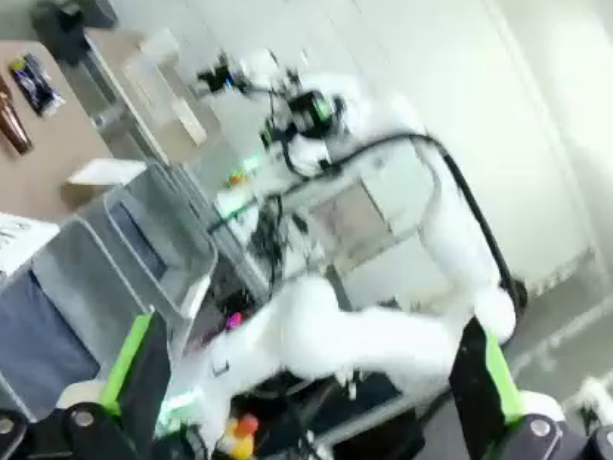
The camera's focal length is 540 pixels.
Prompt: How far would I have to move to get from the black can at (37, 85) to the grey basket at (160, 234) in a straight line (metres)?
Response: approx 0.36m

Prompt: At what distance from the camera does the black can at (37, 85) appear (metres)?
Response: It's about 0.82m away.

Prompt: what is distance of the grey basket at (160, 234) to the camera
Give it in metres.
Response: Close to 1.00m.

